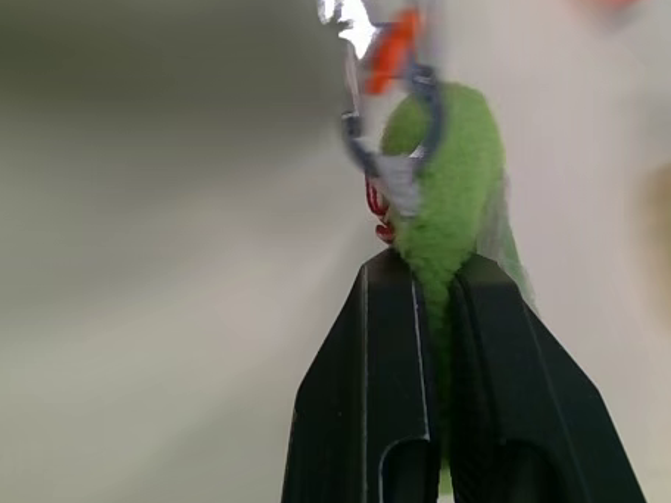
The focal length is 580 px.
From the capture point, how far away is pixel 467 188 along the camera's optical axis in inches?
3.23

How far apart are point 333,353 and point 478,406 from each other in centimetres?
1.8

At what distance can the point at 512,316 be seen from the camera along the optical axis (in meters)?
0.070

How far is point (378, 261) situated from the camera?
0.269 ft

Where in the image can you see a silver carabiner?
(375, 38)

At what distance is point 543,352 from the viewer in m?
0.067

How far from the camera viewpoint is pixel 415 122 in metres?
0.083

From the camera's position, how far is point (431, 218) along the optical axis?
0.261 ft

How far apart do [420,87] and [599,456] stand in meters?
0.053

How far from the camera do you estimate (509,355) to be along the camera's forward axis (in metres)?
0.066

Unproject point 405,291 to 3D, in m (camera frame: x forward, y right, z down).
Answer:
(0.073, 0.009, 0.005)

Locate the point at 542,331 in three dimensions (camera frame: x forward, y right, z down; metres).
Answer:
(0.069, 0.025, 0.010)

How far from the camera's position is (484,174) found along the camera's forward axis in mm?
84

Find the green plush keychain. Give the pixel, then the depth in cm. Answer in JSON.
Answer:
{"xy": [462, 199], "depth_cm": 8.1}
